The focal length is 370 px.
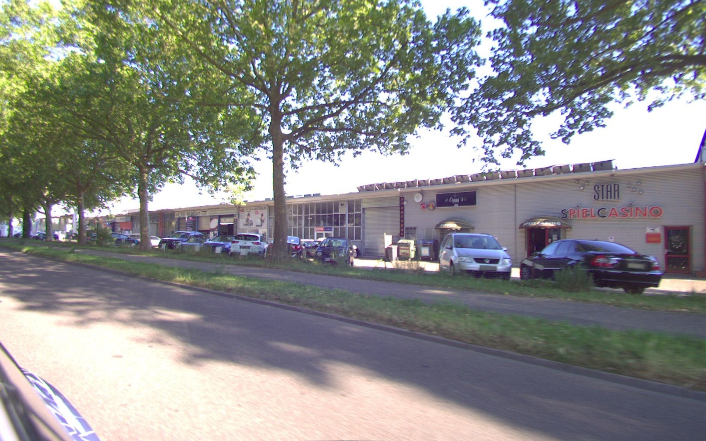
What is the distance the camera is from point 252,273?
43.9ft

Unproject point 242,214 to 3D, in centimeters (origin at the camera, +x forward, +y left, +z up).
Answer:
(4294, 1228, 58)

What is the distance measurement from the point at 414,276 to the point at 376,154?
806 centimetres

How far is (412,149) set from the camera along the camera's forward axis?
19260 mm

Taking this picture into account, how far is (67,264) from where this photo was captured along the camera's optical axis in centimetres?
1914

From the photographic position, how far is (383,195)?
29.2 m

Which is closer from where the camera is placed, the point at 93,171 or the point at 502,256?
the point at 502,256

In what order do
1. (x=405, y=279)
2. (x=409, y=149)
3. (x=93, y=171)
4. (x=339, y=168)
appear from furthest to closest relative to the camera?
1. (x=93, y=171)
2. (x=339, y=168)
3. (x=409, y=149)
4. (x=405, y=279)

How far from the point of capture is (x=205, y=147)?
2782 cm

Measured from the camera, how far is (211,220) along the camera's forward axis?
47.5m

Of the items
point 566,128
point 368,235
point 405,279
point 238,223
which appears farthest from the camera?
point 238,223

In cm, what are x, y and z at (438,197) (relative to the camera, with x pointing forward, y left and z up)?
(2615, -647, 151)

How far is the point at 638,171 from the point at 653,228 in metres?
2.94

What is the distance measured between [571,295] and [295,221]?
3262 cm

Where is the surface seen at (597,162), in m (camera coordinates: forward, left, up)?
(20.57, -14.02, 3.07)

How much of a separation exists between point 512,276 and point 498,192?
14026mm

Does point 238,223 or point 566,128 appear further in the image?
point 238,223

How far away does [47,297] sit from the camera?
29.6 ft

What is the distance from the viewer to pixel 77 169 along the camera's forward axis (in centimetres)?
3013

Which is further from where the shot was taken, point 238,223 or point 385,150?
point 238,223

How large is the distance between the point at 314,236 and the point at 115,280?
22.3 m

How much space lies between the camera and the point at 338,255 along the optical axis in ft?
45.6

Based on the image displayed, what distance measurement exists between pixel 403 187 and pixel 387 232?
12.0 feet
